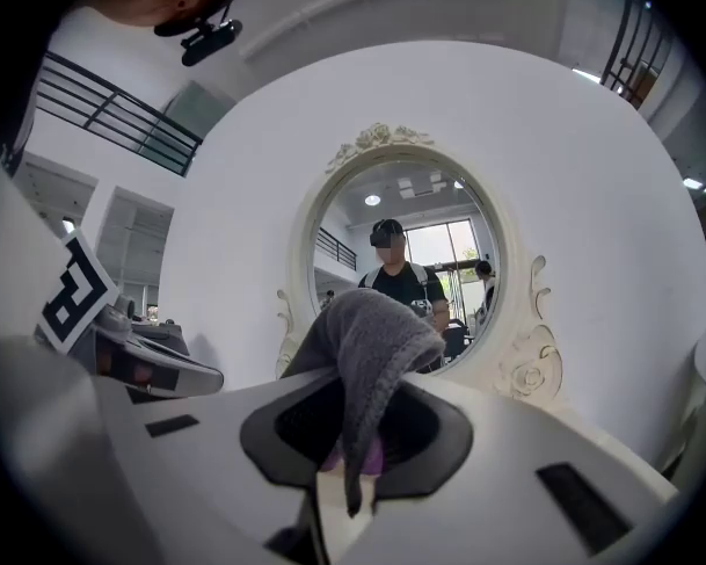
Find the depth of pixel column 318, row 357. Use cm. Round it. 11
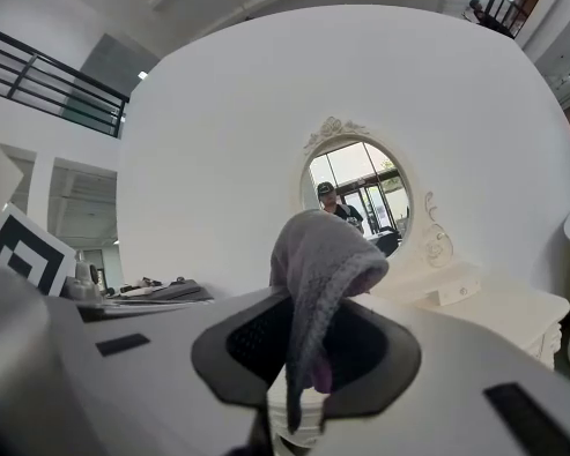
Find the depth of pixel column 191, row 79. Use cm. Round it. 100
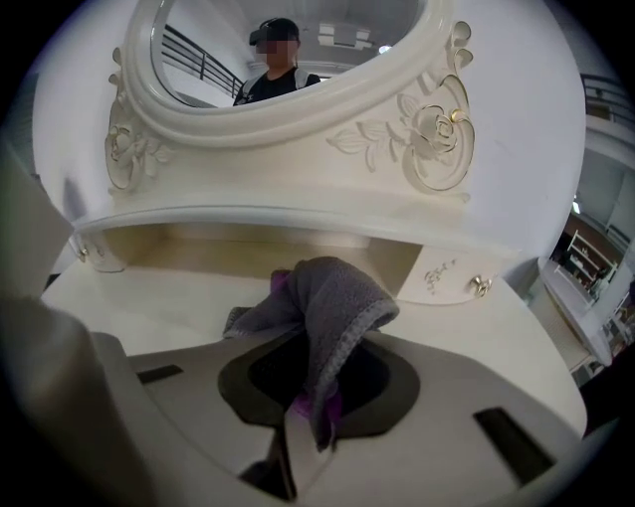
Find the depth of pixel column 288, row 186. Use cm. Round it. 18
